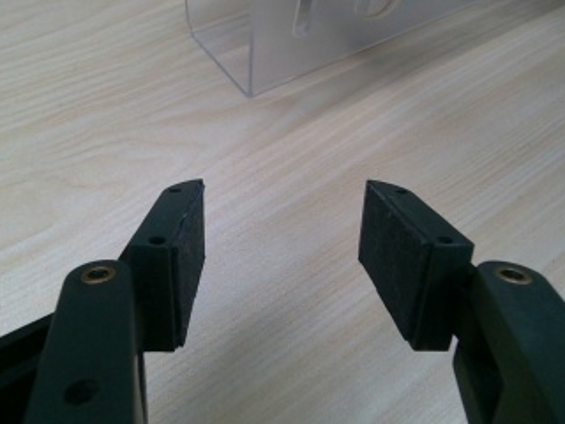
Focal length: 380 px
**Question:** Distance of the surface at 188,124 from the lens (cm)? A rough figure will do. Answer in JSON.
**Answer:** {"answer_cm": 18}

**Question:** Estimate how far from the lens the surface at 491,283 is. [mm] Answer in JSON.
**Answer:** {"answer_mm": 70}

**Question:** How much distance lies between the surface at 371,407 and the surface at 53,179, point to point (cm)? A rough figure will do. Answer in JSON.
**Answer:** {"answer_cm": 15}

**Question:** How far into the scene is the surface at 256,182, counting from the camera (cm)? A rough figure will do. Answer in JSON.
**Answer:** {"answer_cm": 17}

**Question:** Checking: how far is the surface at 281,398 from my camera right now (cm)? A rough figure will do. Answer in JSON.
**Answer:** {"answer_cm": 13}

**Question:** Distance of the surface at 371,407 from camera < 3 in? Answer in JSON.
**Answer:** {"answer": false}

